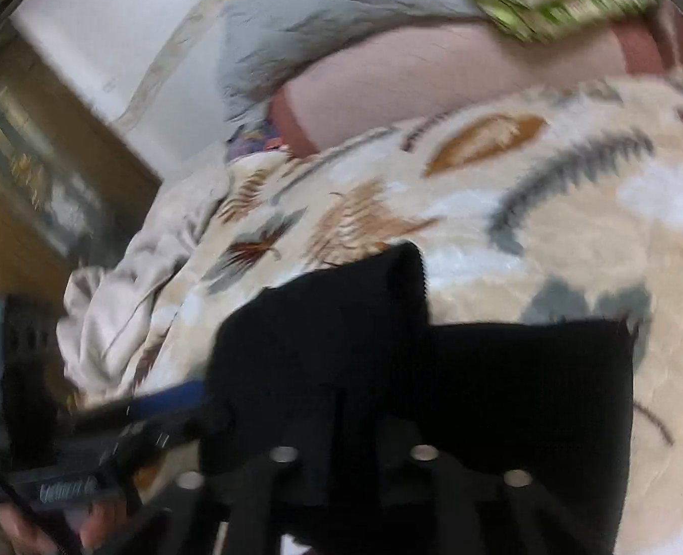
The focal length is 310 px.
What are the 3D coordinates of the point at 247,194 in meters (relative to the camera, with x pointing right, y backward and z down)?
(-0.191, -0.598, -0.173)

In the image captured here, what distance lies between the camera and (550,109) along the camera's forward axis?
27.8cm

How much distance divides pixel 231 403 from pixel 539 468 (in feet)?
0.496

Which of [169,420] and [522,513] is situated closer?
[522,513]

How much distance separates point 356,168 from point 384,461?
39.9 cm

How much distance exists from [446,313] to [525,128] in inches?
10.06

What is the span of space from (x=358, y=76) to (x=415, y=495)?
59.2 cm

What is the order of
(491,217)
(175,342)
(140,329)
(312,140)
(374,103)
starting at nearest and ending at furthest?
(491,217) → (175,342) → (140,329) → (374,103) → (312,140)

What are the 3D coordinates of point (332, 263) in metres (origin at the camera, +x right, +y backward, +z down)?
(-0.008, -0.290, -0.013)

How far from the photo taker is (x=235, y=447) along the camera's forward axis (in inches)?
5.19

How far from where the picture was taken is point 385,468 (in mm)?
68

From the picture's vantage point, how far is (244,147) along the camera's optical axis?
2.308 ft

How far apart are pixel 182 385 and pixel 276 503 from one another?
0.166 metres

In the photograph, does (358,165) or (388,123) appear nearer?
(358,165)

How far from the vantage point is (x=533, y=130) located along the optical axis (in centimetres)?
26.6

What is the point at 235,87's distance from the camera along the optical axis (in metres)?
0.566

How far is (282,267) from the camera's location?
1.119 ft

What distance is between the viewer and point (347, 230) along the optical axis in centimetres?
31.6

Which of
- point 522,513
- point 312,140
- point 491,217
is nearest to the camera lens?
point 522,513

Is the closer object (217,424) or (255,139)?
(217,424)

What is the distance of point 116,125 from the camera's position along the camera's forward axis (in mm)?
1003

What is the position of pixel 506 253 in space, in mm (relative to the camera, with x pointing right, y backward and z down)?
(113, -191, -19)

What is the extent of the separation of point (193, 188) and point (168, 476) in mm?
756
